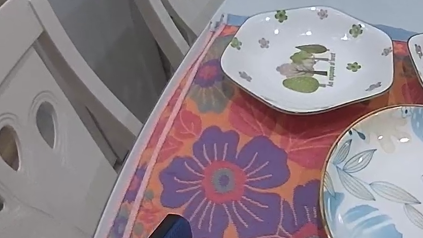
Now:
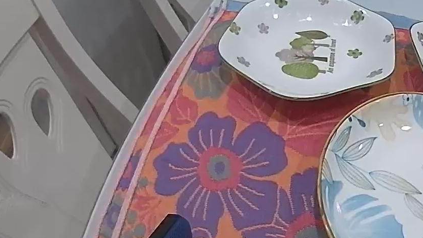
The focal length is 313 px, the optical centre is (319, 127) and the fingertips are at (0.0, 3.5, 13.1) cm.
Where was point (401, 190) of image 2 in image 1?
[401, 200]
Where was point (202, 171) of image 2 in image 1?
[207, 184]
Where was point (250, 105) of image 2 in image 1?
[252, 119]
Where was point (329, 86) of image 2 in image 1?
[329, 99]
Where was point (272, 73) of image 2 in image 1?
[274, 88]
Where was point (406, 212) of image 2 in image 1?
[406, 221]
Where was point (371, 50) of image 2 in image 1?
[370, 63]
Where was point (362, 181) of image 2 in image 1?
[363, 192]
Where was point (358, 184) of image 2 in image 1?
[359, 195]
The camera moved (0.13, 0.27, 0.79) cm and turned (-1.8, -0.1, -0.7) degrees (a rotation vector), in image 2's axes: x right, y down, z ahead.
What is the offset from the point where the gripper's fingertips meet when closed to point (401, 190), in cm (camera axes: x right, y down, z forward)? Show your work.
Same point in image 1: (401, 200)
Lens distortion: small
With the camera's turn undone = (401, 200) rotated by (1.8, 0.1, 0.7) degrees = (400, 191)
Disparity in x = 400 - 401 = -1 px, too small to triangulate
Depth by eye ≈ 24.4 cm
Right of the camera ≈ 6.7 cm
Down from the camera ≈ 5.1 cm
From the fingertips = (right, down, depth) - fingertips = (6.7, 5.1, 24.4) - (0.0, 3.5, 13.1) = (6.7, 1.6, 11.3) cm
Between the fingers? no
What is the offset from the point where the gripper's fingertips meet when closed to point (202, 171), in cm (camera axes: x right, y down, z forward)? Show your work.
Same point in image 1: (207, 184)
Lens distortion: small
With the camera's turn undone = (207, 184) rotated by (1.8, 0.1, 0.7) degrees = (208, 173)
Disparity in x = 208 - 202 = 6 px, too small to triangulate
Depth by eye ≈ 24.2 cm
Right of the camera ≈ -9.6 cm
Down from the camera ≈ 3.6 cm
From the fingertips = (right, down, depth) - fingertips = (-9.6, 3.6, 24.2) - (0.0, 3.5, 13.1) = (-9.6, 0.1, 11.1) cm
Between the fingers? no
